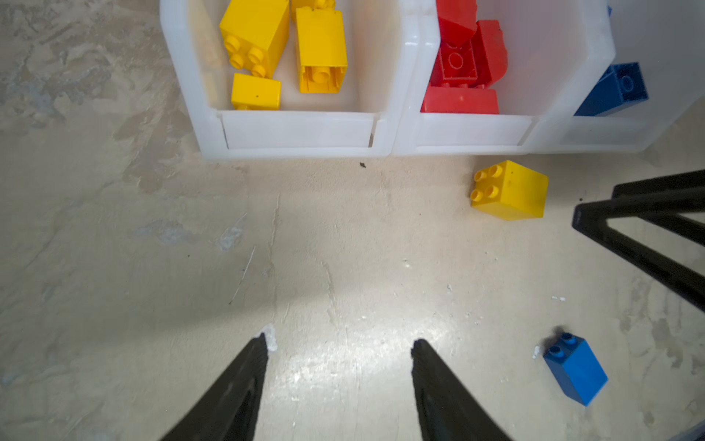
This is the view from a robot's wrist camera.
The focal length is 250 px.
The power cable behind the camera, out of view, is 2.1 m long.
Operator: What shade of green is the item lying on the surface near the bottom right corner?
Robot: It's blue, not green.
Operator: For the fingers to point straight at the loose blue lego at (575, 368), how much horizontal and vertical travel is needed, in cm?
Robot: right: 18.5 cm, down: 10.2 cm
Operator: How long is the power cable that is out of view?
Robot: 2.1 m
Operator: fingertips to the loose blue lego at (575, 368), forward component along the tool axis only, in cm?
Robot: approx. 6.1 cm
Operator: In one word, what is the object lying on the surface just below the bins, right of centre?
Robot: Brick
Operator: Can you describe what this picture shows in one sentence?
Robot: White open bins holding yellow, red and blue toy bricks stand on a worn, pale surface, with two more bricks lying loose in front of them and dark gripper parts at the edges.
